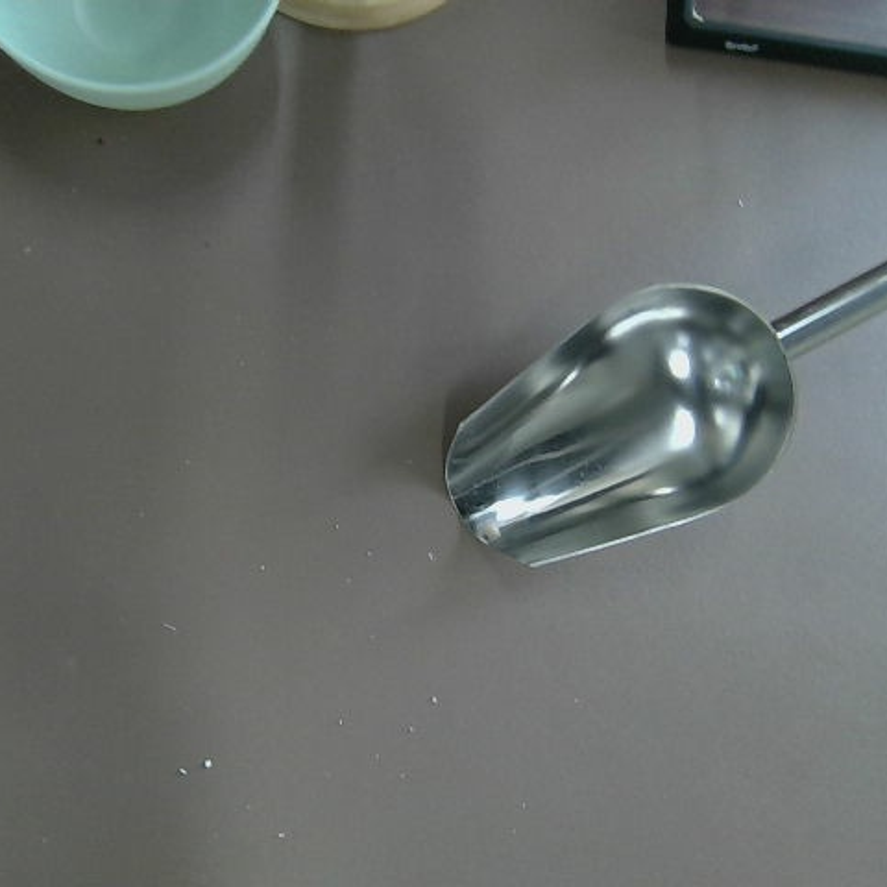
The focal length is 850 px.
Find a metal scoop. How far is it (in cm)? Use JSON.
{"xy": [640, 425], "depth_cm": 37.0}
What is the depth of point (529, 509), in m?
0.38
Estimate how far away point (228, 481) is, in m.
0.38
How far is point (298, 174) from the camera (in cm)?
39.1
